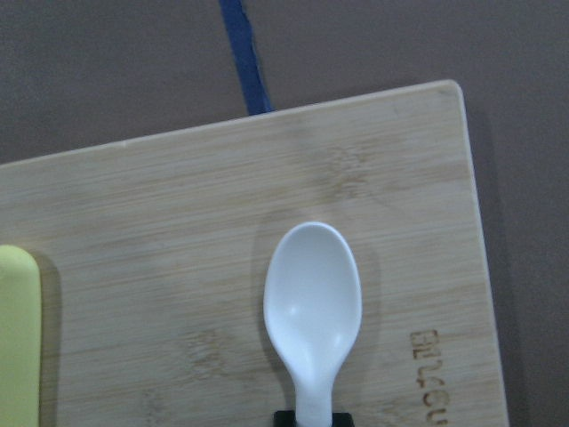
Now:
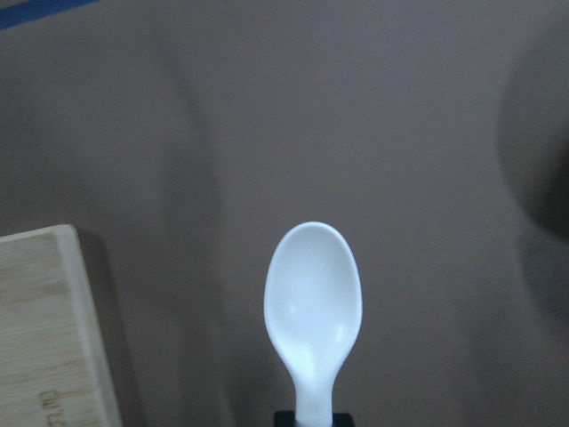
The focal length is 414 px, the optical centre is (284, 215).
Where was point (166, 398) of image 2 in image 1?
[561, 353]
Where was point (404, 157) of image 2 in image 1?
out of view
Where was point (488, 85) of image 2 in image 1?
out of view
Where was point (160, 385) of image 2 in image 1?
[553, 334]
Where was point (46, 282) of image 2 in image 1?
[438, 161]
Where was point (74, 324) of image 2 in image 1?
[474, 227]
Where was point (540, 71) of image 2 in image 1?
out of view
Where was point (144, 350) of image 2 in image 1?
[535, 279]
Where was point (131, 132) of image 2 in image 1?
out of view
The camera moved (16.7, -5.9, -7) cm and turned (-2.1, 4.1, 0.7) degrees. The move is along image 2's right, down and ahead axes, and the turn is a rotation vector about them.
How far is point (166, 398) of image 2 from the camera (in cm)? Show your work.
In image 1: (561, 353)
Lens distortion: small
Corrected for the turn = (561, 353) rotated by (2.1, -4.1, -0.7) degrees = (519, 328)
Shift in x = 519 - 166 = 353 px
Pixels from centre = 519 - 284 = 235 px
Depth = (focal length * move right - pixels from centre * move ahead) / shift = (414 * 16.7 - 235 * (-7)) / 353 = (6913.8 - (-1645)) / 353 = 8558.8 / 353 = 24.2 cm
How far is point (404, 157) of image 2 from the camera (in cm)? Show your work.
In image 1: out of view, so can't triangulate
Depth by eye: about 23.1 cm
